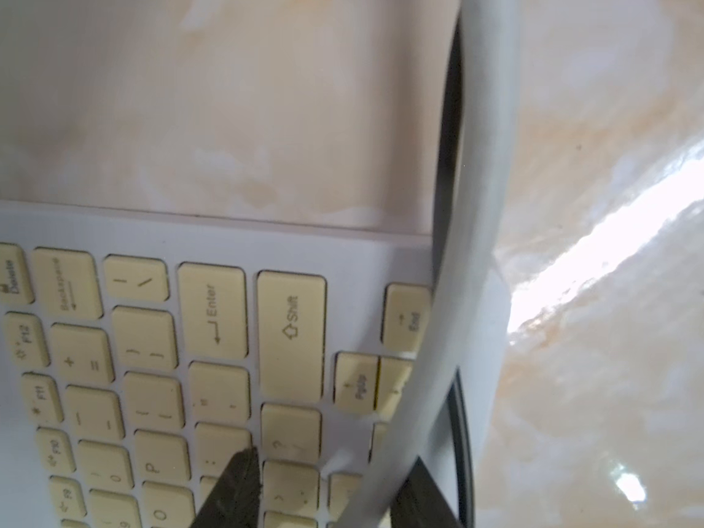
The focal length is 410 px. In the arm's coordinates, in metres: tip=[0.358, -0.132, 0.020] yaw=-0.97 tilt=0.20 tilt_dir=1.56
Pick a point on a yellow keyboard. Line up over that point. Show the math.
Yellow keyboard: at (147, 345)
Where the gripper would land: (321, 459)
Gap right in the image ≈ -0.040 m
Gap up in the image ≈ 0.028 m
Image right, in the arm's axes = (cos(yaw), sin(yaw)) = (cos(-0.97), sin(-0.97)) = (0.565, -0.825)
Image up, in the arm's axes = (-sin(yaw), cos(yaw)) = (0.825, 0.565)
Move = gap right · image right + gap up · image up = -0.040 · (0.565, -0.825) + 0.028 · (0.825, 0.565) = (0.001, 0.049) m
Target = tip + move = (0.358, -0.132) + (0.001, 0.049) = (0.359, -0.083) m
Length of the move = √(0.001² + 0.049²) = 0.049 m
Lined up to begin with (within 0.02 m)? 0.049 ≥ 0.02, so no
